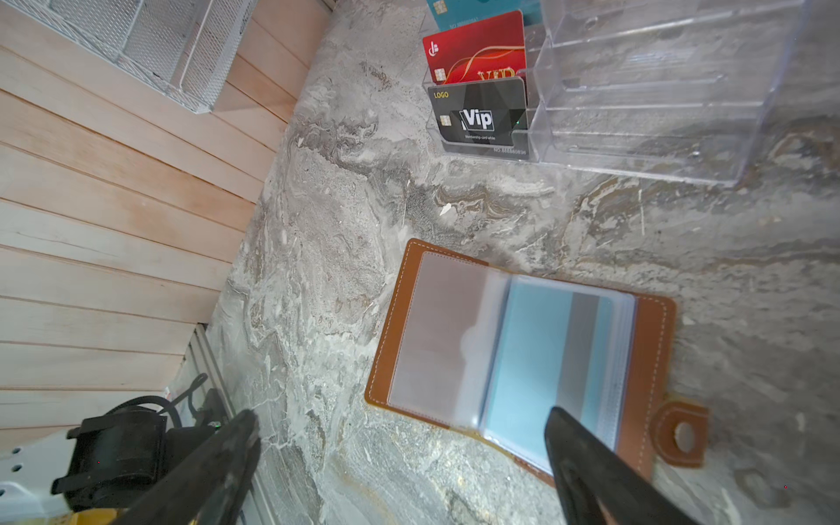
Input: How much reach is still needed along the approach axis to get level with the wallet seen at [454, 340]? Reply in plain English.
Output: Only counting the approach direction, the wallet seen at [454, 340] is forward of the fingertip plane by 8.7cm.
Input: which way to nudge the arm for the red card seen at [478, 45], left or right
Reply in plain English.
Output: With respect to the fingers, the red card seen at [478, 45] is located on the right.
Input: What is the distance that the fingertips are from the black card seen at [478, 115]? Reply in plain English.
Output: The gap from the gripper tips to the black card seen at [478, 115] is around 21.0cm.
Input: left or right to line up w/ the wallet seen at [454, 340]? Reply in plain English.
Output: Horizontally, the wallet seen at [454, 340] is offset from the gripper to the right.
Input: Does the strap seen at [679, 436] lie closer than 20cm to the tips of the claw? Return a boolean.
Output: True
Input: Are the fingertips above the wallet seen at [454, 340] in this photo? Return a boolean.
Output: False.
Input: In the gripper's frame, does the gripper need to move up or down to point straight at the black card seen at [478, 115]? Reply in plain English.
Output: To aim directly at the black card seen at [478, 115], the end effector must shift, in its own frame, up.
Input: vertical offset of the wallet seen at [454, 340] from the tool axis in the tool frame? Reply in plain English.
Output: The up/down offset of the wallet seen at [454, 340] from the tool axis, in the gripper's own frame, is 4.5cm down.
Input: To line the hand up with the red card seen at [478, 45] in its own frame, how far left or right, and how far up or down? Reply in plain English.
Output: The sideways and vertical offset from the gripper's axis to the red card seen at [478, 45] is 5.7cm right and 11.9cm up.
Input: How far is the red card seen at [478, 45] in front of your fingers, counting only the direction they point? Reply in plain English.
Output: Measured along the approach axis, the fingertips are short of the red card seen at [478, 45] by 18.0cm.
